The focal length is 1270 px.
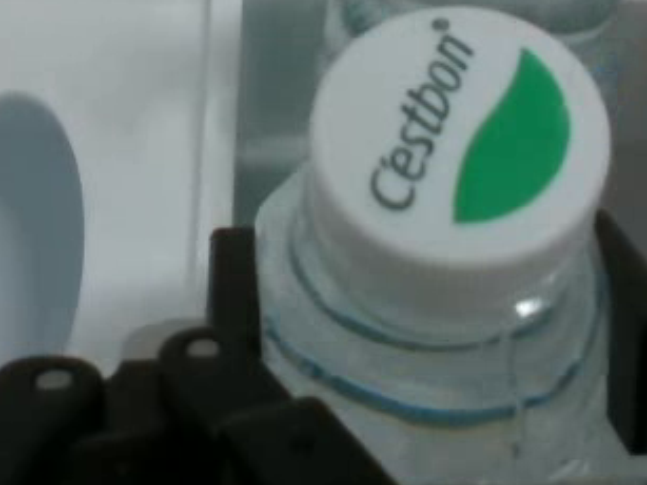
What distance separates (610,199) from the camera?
0.371 m

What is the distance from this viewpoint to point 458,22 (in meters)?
0.164

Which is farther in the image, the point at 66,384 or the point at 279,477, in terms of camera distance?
the point at 66,384

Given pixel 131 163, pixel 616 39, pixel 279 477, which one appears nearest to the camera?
pixel 279 477

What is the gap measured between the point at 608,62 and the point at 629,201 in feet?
0.463

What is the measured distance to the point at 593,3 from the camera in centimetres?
22.0

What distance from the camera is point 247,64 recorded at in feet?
1.089

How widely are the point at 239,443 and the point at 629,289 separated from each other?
72 millimetres

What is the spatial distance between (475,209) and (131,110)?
15.6 centimetres

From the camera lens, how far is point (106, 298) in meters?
0.275

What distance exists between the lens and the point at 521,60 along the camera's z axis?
0.526 ft

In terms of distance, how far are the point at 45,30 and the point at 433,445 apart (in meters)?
0.165

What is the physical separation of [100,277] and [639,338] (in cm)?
14.1

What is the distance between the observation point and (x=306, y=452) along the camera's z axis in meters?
0.118

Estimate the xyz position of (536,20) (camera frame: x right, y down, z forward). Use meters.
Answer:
(0.036, -0.038, 0.217)

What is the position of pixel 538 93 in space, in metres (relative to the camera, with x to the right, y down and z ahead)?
(0.026, -0.018, 0.158)

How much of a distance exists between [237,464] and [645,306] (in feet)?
0.225

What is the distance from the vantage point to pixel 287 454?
11.8 cm

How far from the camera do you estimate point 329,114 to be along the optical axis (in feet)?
0.518

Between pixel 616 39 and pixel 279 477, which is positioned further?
pixel 616 39

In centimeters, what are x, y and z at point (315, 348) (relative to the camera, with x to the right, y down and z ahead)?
(-0.1, 1.4, 17.3)

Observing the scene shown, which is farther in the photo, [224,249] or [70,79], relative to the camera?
[70,79]

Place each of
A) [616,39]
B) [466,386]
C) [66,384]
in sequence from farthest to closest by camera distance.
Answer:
[616,39] > [466,386] > [66,384]
